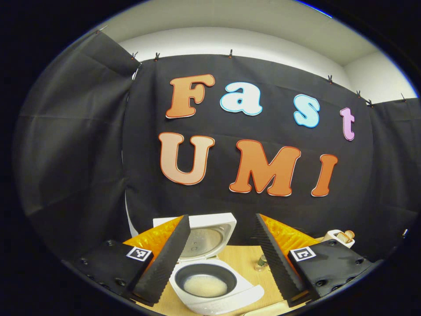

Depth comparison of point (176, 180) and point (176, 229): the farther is point (176, 180).
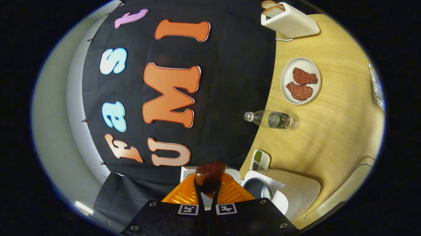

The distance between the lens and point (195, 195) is 81 mm.
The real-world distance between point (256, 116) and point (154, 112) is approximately 499 mm.
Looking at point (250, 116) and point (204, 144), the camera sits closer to point (250, 116).
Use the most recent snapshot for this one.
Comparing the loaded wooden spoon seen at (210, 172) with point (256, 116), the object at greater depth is point (256, 116).
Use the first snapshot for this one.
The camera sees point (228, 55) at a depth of 631 mm.
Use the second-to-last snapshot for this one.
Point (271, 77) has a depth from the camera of 613 mm.
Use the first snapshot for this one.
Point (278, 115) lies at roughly 622 mm from the camera.
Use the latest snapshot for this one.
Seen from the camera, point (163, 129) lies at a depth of 628 mm.
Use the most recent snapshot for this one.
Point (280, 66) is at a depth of 458 mm.
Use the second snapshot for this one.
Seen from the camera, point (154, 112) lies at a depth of 578 mm.
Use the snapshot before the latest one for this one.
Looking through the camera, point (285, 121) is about 619 mm away.
